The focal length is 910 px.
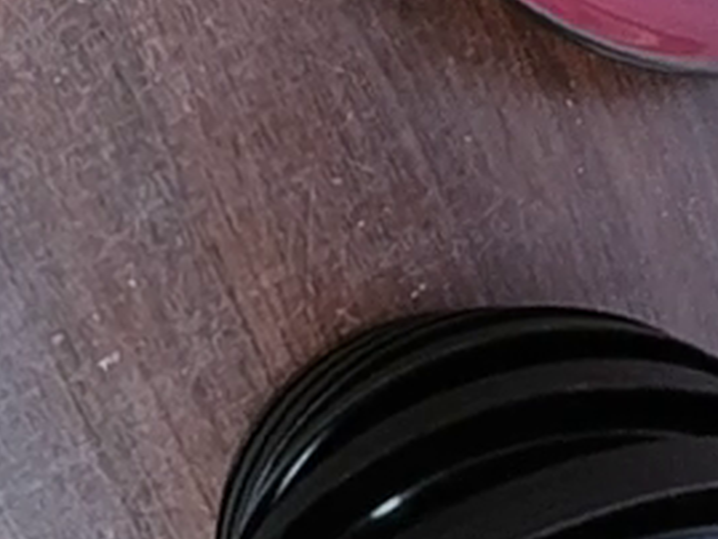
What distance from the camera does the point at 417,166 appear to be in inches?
7.23

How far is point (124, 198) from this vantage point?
0.169 m

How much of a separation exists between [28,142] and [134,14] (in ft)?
0.106

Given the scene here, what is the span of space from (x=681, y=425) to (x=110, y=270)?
0.112m

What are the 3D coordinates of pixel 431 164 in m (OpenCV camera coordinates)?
(0.015, -0.021, 0.184)

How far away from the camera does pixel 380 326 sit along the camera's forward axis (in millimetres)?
180

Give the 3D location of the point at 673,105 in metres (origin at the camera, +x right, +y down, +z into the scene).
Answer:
(0.073, -0.038, 0.199)

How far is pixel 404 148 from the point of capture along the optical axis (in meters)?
0.183

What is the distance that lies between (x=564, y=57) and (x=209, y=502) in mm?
120

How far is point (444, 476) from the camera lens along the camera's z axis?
0.093 meters

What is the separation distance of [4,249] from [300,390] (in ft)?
0.205

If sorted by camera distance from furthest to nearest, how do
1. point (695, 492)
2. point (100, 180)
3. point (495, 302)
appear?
point (495, 302)
point (100, 180)
point (695, 492)

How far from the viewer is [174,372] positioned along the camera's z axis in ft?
0.568

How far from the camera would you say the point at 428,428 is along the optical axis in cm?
10.1

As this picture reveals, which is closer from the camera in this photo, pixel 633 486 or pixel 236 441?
pixel 633 486

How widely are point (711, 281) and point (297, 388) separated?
0.339ft

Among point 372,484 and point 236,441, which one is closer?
point 372,484

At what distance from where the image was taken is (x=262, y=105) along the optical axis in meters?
0.175

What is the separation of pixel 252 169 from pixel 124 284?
1.31 inches

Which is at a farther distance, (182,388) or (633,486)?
(182,388)

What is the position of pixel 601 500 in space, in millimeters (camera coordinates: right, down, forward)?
(22, 20, 78)

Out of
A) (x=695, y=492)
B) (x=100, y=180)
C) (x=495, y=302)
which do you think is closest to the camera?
(x=695, y=492)

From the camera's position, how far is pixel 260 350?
177 millimetres
